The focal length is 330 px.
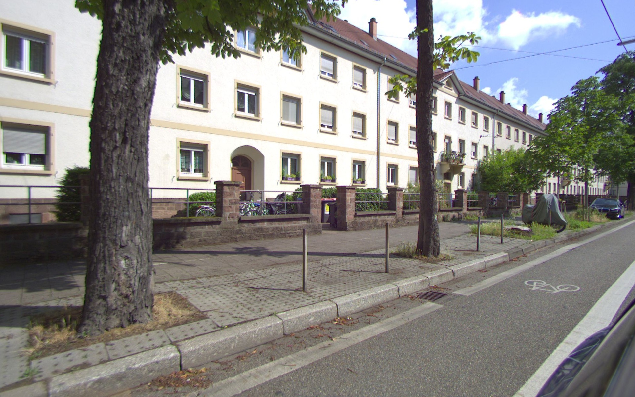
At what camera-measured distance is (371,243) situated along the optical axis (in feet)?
29.9

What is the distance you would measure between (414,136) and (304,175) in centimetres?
1164

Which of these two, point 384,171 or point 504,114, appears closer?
point 384,171

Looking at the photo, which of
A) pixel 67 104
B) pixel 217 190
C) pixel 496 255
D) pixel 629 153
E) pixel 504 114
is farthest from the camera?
pixel 504 114

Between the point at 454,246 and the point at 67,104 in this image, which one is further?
the point at 67,104

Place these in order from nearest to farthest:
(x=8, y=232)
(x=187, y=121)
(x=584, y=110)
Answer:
(x=8, y=232) → (x=187, y=121) → (x=584, y=110)

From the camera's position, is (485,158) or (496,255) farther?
(485,158)

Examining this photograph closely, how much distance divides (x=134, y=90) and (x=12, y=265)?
498 centimetres

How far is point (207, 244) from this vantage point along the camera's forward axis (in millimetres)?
8343

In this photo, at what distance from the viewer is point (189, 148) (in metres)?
14.3

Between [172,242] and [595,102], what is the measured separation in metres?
23.6

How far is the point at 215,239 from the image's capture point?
335 inches

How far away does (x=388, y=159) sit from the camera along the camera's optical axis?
23.1 metres

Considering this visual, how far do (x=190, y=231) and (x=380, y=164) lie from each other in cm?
1655

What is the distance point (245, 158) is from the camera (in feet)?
57.3

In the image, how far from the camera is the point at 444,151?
2812 centimetres

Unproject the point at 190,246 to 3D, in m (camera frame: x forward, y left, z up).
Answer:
(8.10, 3.03, -1.22)

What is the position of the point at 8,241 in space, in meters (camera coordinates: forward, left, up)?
(5.98, 5.55, -0.82)

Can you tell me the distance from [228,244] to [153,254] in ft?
6.17

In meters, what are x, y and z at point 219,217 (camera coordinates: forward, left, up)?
(8.57, 2.45, -0.58)

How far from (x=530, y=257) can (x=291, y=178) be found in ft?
38.3

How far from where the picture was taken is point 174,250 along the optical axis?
7.50 metres

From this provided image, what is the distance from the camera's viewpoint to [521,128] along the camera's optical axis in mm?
40572
